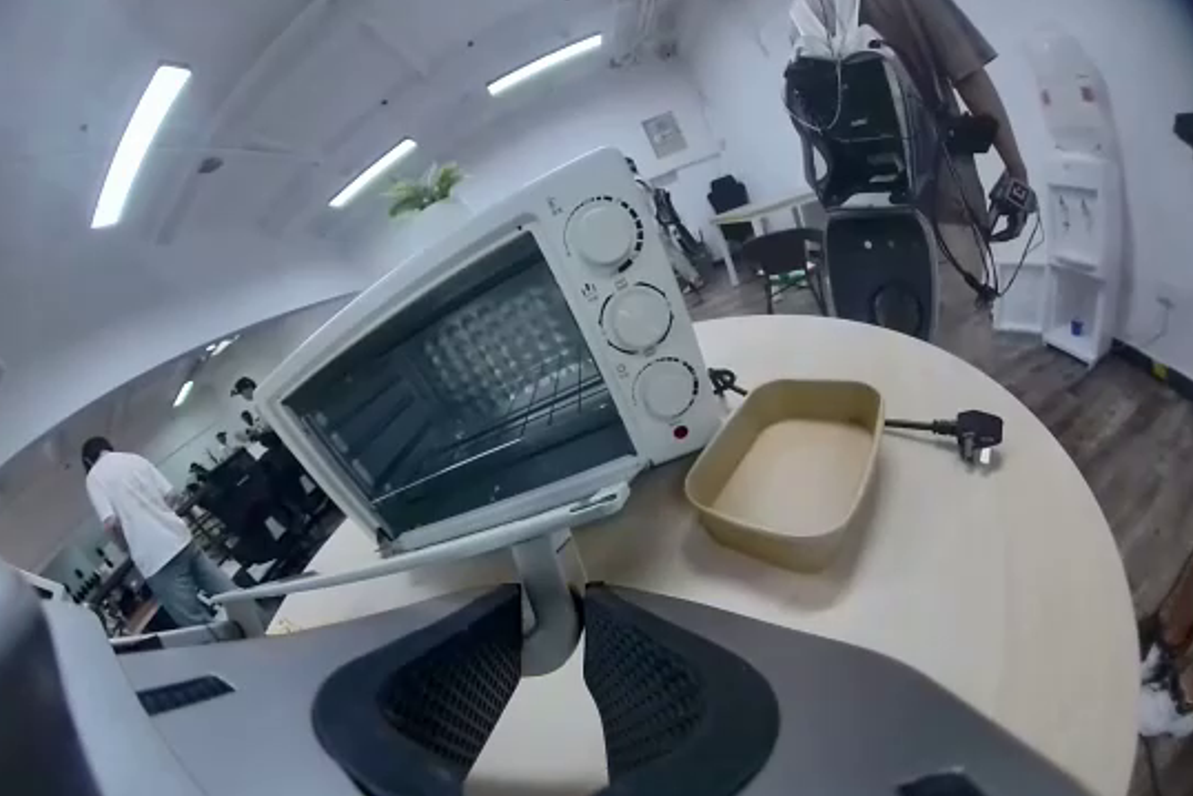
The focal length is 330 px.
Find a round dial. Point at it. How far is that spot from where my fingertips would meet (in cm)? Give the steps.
Where the fingertips would meet: at (538, 577), depth ≈ 10.7 cm
Round dial: at (637, 315), depth ≈ 23.0 cm
Ahead = object depth - fingertip depth = 23.0 - 10.7 = 12.3 cm
Right of the fingertips ≈ 6.3 cm
Down from the fingertips ≈ -12.7 cm
Total distance = sqrt(ahead^2 + right^2 + down^2) = sqrt(12.3^2 + 6.3^2 + (-12.7)^2) = 18.8 cm
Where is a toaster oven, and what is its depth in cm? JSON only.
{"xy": [517, 366], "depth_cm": 52.7}
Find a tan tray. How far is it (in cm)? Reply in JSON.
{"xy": [779, 486], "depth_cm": 23.0}
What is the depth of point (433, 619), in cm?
7.8
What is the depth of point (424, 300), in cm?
25.9
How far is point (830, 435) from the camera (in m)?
0.237
